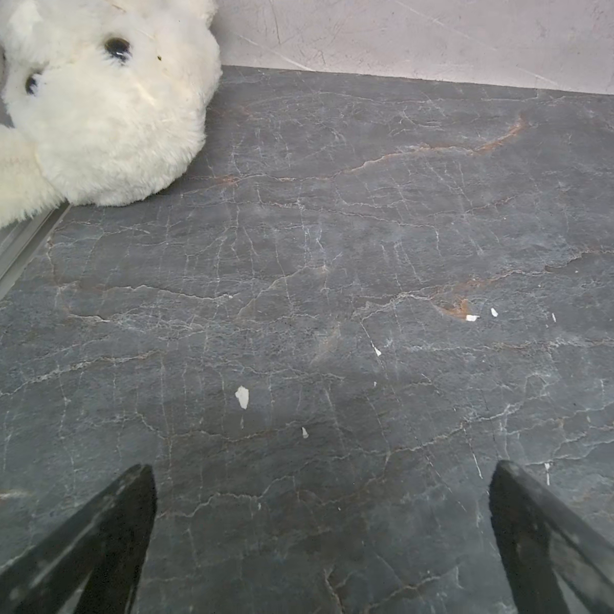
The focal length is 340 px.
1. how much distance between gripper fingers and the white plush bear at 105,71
approximately 0.216 m
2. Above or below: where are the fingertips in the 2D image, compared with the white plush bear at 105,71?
below
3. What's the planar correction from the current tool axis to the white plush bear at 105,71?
left: 0.114 m, up: 0.104 m
